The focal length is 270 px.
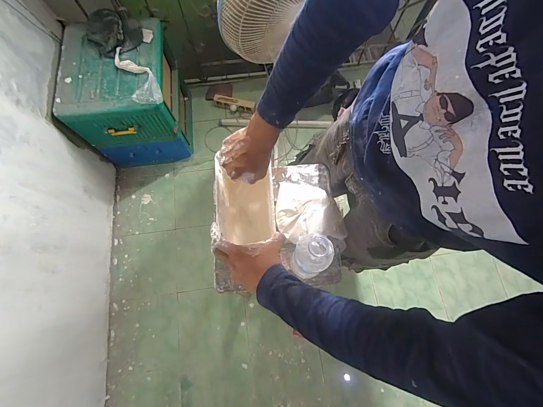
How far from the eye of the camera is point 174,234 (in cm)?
135.1

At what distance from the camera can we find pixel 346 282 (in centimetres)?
129.5

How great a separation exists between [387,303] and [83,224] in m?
1.366

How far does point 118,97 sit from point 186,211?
1.912 ft

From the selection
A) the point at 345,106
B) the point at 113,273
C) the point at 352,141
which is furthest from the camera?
the point at 345,106

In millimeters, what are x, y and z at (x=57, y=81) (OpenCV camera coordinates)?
(-805, -461, 1040)

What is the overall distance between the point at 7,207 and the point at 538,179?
113.7 cm

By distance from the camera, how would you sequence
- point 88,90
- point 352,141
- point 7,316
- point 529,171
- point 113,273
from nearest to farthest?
point 529,171 → point 352,141 → point 7,316 → point 88,90 → point 113,273

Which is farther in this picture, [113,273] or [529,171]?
[113,273]

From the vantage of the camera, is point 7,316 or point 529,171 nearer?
point 529,171

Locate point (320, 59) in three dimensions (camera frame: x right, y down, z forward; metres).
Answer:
(0.068, -0.200, 0.379)

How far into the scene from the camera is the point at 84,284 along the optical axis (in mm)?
1161

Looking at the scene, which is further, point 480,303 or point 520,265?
point 480,303

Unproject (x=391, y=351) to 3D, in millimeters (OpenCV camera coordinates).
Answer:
(134, 166, 309)

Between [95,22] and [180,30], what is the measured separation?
1.077ft

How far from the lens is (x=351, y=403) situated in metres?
1.162

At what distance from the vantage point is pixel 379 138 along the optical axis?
1.141 ft

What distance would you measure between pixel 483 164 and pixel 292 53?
0.917ft

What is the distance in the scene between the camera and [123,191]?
4.589 ft

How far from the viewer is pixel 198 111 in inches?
60.57

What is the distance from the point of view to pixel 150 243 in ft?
4.382

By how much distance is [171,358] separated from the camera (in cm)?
119.5

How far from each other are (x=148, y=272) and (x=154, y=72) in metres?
0.873
